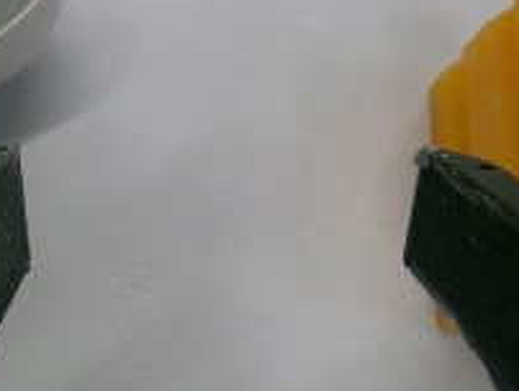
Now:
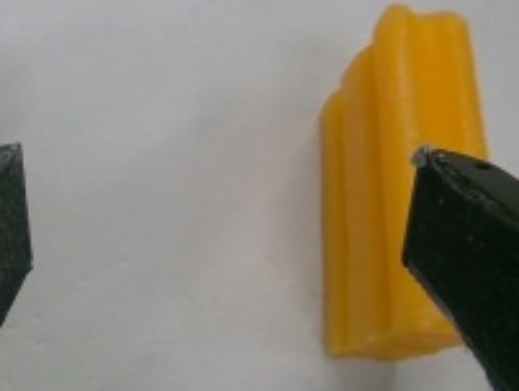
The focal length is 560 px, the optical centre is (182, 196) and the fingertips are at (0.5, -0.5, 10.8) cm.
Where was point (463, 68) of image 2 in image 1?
out of view
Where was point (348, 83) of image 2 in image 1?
[474, 51]
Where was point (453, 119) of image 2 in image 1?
out of view
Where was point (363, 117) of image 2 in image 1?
[501, 80]
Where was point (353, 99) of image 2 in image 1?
[485, 63]
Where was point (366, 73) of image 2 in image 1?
[506, 34]
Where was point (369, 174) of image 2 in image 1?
[510, 137]
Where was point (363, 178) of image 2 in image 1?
[500, 142]
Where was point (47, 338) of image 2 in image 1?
[153, 288]
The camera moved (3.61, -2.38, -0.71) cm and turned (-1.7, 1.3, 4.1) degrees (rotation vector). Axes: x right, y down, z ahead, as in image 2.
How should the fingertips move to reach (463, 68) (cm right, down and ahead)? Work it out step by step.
Same point in image 1: out of view, so can't triangulate
Estimated depth: about 17.4 cm
Right of the camera = (x - centre x) * depth / focal length = (463 - 182) * 17.4 / 560 = 8.7 cm
Down from the camera = (y - centre y) * depth / focal length = (68 - 196) * 17.4 / 560 = -4.0 cm
From the fingertips = (right, down, depth) - fingertips = (8.7, -4.0, 17.4) - (0.5, -0.5, 10.8) = (8.2, -3.5, 6.6) cm
Is that point where the fingertips would close? no
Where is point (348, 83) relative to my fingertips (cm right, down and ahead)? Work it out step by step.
Same point in image 1: (474, 51)
Lens distortion: small
Corrected for the turn = (474, 51) rotated by (1.7, -1.3, -4.1) degrees = (449, 15)
Shift in x = 449 - 348 = 101 px
Pixels from centre = 449 - 182 = 267 px
Depth = (focal length * move right - pixels from centre * move ahead) / shift = (560 * 3.61 - 267 * (-0.71)) / 101 = (2021.6 - (-189.57)) / 101 = 2211.17 / 101 = 21.9 cm
Right of the camera = (x - centre x) * depth / focal length = (348 - 182) * 21.9 / 560 = 6.5 cm
Down from the camera = (y - centre y) * depth / focal length = (83 - 196) * 21.9 / 560 = -4.4 cm
From the fingertips = (right, down, depth) - fingertips = (6.5, -4.4, 21.9) - (0.5, -0.5, 10.8) = (6.0, -3.9, 11.1) cm
Is that point where the fingertips would close? no
